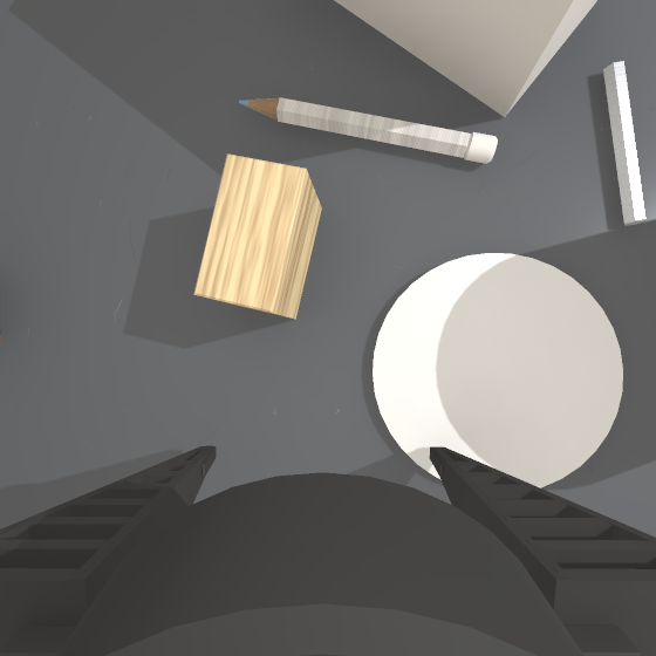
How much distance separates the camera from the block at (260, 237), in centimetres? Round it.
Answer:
About 13 cm
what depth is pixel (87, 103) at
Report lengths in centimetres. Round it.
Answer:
About 18 cm
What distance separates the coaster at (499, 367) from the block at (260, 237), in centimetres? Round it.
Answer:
About 10 cm
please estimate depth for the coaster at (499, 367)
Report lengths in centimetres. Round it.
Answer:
About 15 cm
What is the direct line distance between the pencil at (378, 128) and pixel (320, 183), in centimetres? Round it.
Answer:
About 3 cm
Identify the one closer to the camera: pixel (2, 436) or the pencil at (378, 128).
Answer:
The pencil at (378, 128)
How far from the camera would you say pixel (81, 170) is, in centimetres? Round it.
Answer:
About 18 cm
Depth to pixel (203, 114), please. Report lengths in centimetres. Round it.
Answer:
About 17 cm
